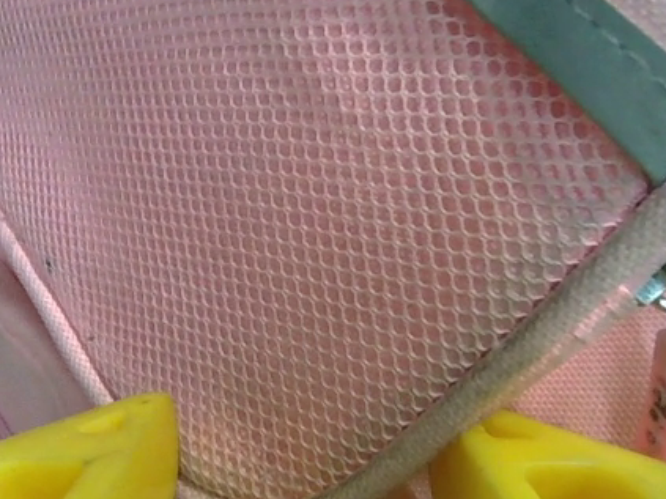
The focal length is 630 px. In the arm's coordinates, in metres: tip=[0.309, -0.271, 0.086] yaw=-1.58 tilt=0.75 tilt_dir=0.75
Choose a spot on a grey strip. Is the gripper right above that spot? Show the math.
Grey strip: at (654, 109)
Going straight down, the gripper lands at: (302, 430)
Error right in the picture ≈ 0.048 m
Error up in the picture ≈ 0.043 m
Picture right, in the arm's axes = (cos(yaw), sin(yaw)) = (cos(-1.58), sin(-1.58)) = (-0.009, -1.000)
Picture up, in the arm's axes = (-sin(yaw), cos(yaw)) = (1.000, -0.009)
Move = error right × picture right + error up × picture up = 0.048 × (-0.009, -1.000) + 0.043 × (1.000, -0.009) = (0.043, -0.048) m
Goal = tip + move = (0.309, -0.271) + (0.043, -0.048) = (0.352, -0.319) m
Length of the move = √(0.043² + (-0.048)²) = 0.064 m
Lined up (within 0.02 m)? 0.064 ≥ 0.02, so no
